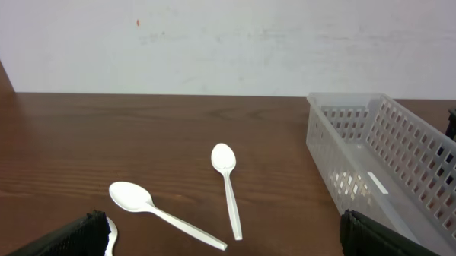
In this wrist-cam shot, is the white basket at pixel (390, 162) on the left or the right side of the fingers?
Right.

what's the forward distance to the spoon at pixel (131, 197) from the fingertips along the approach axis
17.6 centimeters.

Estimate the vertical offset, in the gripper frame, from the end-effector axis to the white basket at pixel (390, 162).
Down: 12.9 centimeters.

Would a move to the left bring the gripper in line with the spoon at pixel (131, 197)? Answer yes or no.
Yes.

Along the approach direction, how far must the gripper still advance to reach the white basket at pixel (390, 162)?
25.2 centimeters.

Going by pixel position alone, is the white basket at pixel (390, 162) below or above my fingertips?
Above.

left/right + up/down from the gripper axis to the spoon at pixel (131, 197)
Left: 11.4 centimeters; down: 13.4 centimeters.

